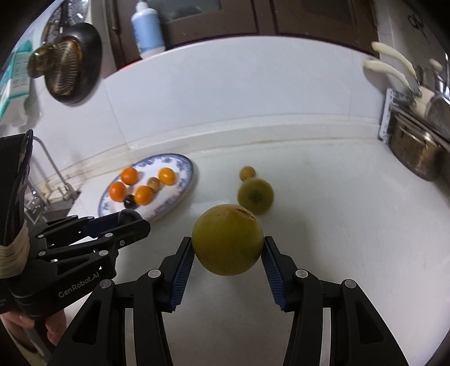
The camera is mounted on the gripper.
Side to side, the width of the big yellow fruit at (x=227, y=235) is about forty-five millimetres.
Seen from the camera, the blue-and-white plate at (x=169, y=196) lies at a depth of two hundred seventy-eight millimetres.
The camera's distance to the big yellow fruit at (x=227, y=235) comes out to ninety-five millimetres.
